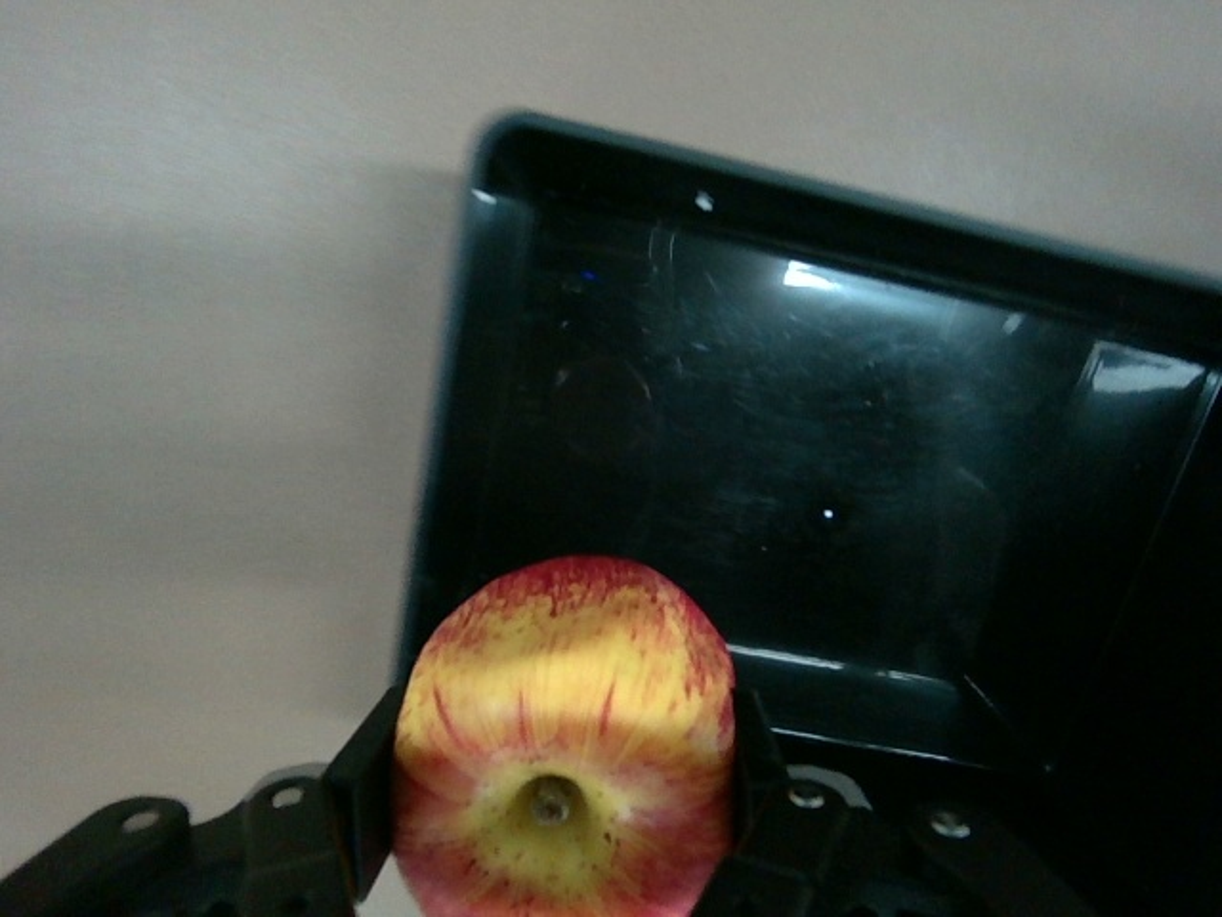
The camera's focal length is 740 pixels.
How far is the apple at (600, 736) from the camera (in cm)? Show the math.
Real size ≈ 6.0 cm
Endpoints: (396, 736), (736, 736)
Size in pixels = 736 - 396 = 340 px
Distance = focal length * real size / size in pixels = 740 * 6.0 / 340 = 13.1 cm
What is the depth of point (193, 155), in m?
0.281
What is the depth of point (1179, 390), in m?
0.312
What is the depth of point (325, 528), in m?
0.323
